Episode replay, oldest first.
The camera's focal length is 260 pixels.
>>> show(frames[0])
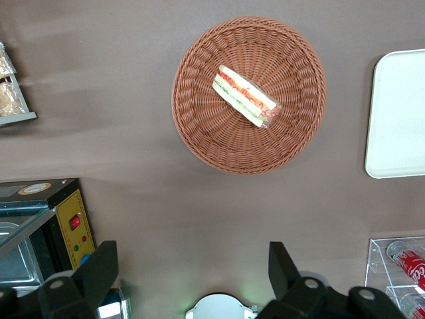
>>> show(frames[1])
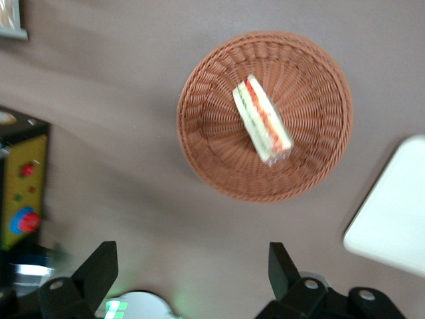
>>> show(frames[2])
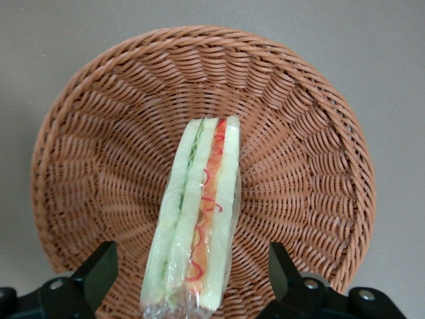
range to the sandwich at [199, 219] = 170 millimetres
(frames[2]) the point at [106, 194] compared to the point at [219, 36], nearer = the point at [219, 36]
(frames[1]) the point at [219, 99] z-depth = 473 millimetres
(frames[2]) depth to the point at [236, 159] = 199 millimetres
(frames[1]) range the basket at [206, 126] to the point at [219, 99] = 55 millimetres
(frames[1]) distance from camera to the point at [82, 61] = 483 millimetres
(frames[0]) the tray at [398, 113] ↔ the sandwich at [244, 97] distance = 351 millimetres
